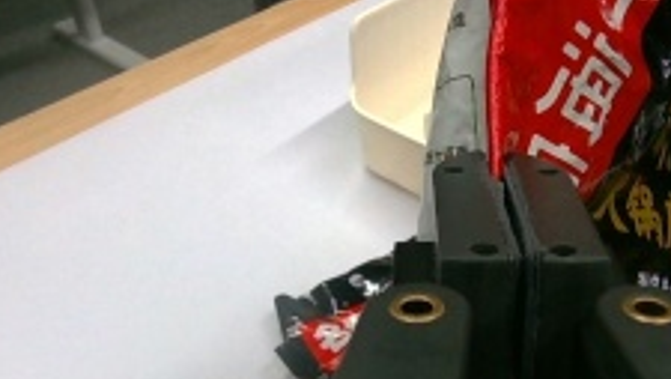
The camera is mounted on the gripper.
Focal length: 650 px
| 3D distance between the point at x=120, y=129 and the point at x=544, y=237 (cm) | 41.5 |
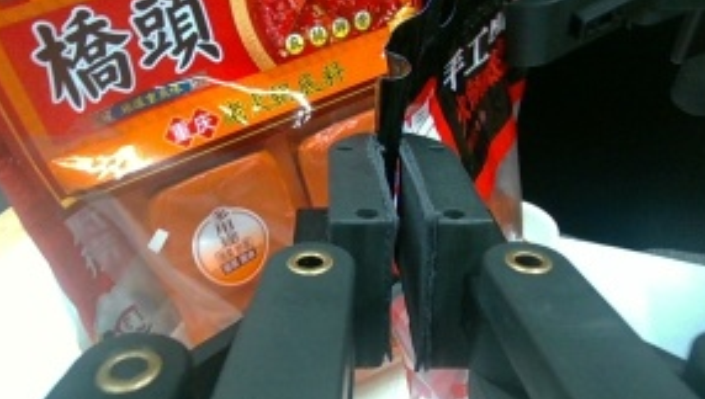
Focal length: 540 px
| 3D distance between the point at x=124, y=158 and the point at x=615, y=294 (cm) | 32.1 |
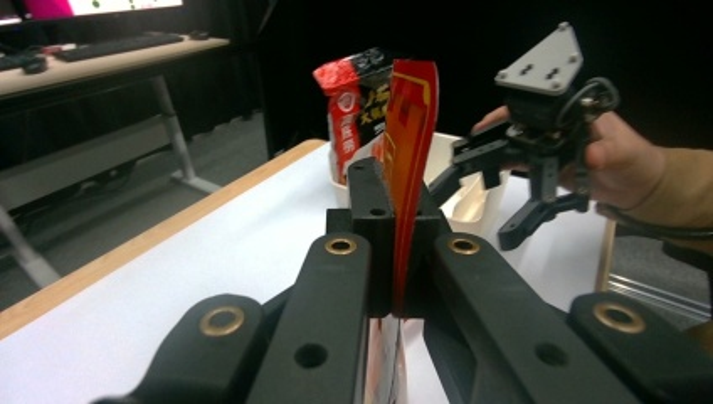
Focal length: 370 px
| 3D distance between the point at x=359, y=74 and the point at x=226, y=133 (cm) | 235.0 |
